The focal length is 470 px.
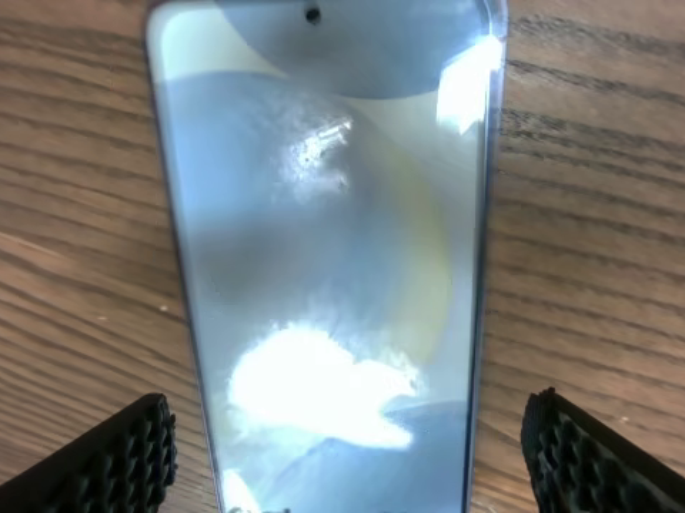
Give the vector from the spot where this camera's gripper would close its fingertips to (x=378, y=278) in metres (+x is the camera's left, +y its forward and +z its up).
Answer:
(-0.011, 0.022, 0.028)

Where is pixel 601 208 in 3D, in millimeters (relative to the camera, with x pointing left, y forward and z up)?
(-65, 115, 12)

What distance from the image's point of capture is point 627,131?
0.110 metres

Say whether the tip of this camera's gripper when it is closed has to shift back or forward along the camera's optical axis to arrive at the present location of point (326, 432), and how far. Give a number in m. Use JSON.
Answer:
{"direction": "forward", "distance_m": 0.034}

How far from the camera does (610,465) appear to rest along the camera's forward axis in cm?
6.6

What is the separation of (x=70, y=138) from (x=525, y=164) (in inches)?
4.61

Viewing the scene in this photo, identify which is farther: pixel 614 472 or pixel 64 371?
pixel 64 371

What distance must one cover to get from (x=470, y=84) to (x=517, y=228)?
0.038 meters

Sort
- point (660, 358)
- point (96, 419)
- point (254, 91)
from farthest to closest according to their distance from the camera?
point (96, 419)
point (660, 358)
point (254, 91)

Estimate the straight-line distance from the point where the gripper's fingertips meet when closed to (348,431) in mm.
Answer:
37

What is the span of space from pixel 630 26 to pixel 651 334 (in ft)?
0.255

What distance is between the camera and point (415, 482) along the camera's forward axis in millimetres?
135

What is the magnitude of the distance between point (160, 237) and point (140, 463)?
0.203 ft

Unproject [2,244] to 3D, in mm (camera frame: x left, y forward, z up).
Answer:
(98, 131, 3)

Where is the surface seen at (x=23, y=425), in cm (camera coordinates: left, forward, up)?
(10.5, 15.0, -5.6)

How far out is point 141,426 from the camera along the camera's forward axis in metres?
0.085

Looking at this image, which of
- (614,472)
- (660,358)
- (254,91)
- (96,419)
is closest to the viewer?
(614,472)

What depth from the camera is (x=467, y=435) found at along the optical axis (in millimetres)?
135

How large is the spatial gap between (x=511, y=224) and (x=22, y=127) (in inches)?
5.14

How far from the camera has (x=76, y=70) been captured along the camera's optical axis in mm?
116

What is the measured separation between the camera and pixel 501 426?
13.5 cm

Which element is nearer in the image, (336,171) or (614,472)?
(614,472)

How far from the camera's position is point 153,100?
0.382 feet

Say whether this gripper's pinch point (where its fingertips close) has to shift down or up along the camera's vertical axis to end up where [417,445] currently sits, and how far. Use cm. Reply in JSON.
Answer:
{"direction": "down", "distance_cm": 1.9}

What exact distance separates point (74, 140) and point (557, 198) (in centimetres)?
12.5

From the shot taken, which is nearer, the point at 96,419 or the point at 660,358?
the point at 660,358

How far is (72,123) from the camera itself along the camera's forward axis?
0.120m
